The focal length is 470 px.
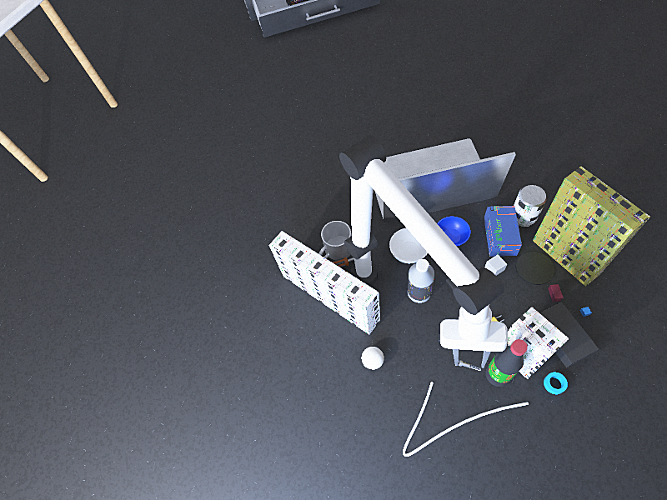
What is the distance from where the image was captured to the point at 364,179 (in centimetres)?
87.5

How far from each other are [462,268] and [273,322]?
0.659m

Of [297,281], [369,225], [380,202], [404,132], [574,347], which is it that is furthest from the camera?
[404,132]

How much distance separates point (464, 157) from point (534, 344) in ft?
2.255

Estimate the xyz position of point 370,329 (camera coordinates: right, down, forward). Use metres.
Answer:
(0.097, 0.209, 1.243)

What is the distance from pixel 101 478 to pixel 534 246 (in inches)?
50.52

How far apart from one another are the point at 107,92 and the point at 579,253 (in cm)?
166.5

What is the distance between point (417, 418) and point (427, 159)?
790mm

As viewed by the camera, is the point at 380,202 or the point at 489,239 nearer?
the point at 489,239

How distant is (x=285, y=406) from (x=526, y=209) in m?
0.827

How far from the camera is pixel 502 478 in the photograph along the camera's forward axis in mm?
1067

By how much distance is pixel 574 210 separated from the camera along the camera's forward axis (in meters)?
1.126

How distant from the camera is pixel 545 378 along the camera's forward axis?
1.146 m

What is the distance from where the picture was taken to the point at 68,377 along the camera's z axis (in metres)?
1.295

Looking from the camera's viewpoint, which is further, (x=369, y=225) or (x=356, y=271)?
(x=356, y=271)

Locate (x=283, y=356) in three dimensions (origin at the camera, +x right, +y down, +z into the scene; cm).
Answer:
(-13.4, 28.3, 125.9)

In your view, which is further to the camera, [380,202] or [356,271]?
[380,202]

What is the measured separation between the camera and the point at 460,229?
1376mm

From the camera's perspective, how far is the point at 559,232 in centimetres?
122.0

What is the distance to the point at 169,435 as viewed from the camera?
119.2 centimetres

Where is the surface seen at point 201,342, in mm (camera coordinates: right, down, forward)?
(-364, 254, 1304)

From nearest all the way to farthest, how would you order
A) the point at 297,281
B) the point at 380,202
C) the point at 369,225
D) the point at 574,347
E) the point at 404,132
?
the point at 369,225, the point at 574,347, the point at 297,281, the point at 380,202, the point at 404,132

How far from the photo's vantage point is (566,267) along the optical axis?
1285mm
